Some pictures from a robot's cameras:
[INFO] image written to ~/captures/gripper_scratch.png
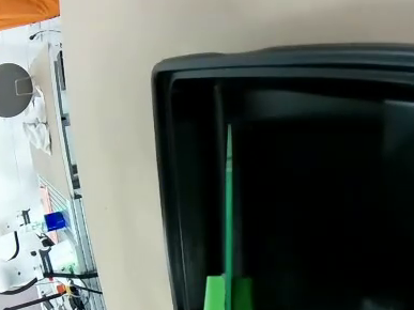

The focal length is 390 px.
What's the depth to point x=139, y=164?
Approx. 307 mm.

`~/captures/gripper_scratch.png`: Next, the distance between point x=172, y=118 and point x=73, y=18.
Approx. 324 mm.

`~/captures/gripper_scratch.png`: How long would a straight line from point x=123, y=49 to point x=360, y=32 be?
Approx. 220 mm.

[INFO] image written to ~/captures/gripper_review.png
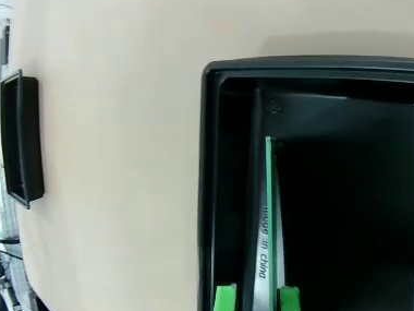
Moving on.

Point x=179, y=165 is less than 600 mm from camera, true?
Yes.

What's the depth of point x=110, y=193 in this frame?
Approx. 360 mm.

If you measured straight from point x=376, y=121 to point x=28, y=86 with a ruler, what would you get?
Approx. 458 mm.

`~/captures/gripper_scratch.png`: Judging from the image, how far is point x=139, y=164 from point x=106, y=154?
Approx. 89 mm.

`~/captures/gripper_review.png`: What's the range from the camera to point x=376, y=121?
Approx. 159 mm.

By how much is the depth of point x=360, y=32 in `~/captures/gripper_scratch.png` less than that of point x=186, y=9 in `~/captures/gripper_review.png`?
132 mm.

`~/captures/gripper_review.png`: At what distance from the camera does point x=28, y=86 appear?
Approx. 484 mm.

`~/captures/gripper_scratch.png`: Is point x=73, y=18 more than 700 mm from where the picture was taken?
No.

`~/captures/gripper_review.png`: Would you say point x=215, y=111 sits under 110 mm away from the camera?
No.

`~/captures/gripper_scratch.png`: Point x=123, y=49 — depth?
Approx. 299 mm.

